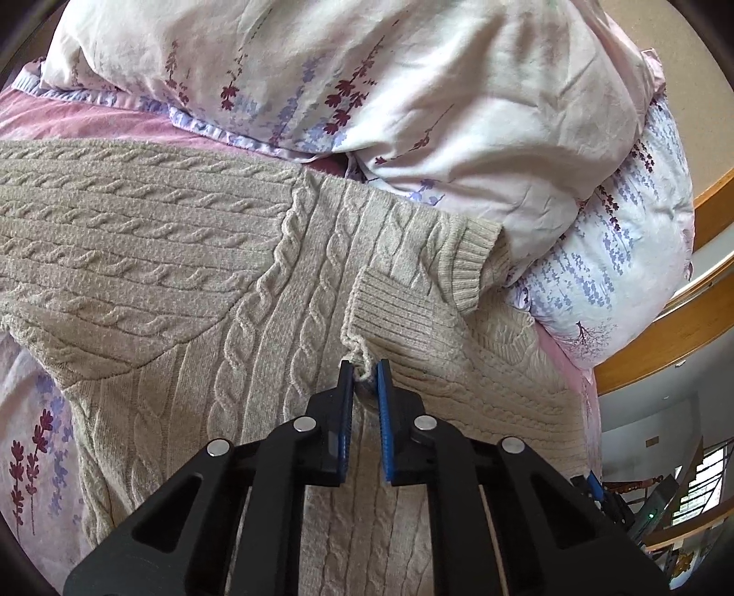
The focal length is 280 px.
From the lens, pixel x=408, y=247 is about 6.7 inches away.
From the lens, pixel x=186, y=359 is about 3.8 inches away.
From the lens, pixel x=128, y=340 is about 3.2 inches away.
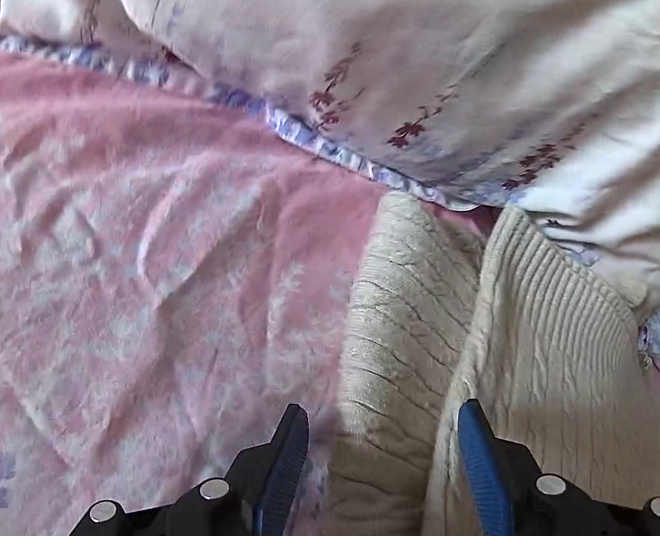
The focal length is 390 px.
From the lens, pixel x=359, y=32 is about 4.7 inches away.
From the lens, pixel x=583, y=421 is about 6.7 inches away.
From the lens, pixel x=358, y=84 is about 5.5 inches away.
